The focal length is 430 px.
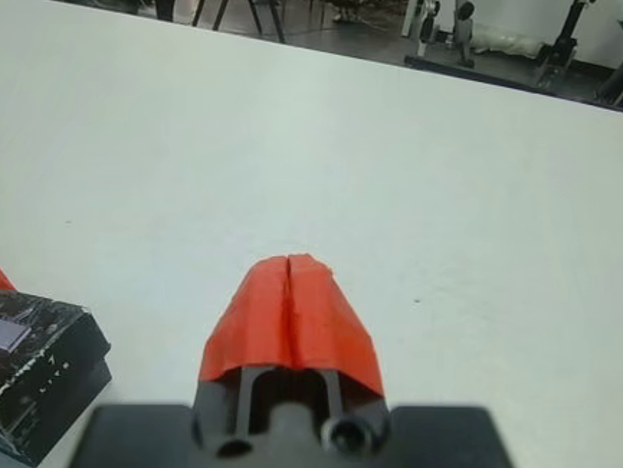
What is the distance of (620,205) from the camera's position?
0.348 meters

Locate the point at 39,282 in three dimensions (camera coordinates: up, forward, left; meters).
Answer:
(-0.027, 0.231, 0.152)

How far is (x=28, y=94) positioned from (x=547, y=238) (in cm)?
47.3

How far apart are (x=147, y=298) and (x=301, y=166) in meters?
0.176

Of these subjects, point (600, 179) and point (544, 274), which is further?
point (600, 179)

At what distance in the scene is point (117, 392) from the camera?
0.181 m

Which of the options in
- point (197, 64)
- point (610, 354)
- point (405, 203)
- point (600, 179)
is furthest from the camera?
point (197, 64)

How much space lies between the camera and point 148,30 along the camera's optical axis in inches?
24.44

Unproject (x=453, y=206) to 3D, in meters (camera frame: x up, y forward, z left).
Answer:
(0.019, 0.328, -0.103)

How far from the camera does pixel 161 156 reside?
35.4 cm

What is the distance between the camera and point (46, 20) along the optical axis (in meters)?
0.627

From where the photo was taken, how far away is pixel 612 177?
38.3cm

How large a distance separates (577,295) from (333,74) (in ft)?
1.211

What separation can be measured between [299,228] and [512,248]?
14.1 centimetres

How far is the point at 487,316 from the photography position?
24.0 centimetres

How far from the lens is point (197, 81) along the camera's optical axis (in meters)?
0.483

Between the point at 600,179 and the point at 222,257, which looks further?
the point at 600,179
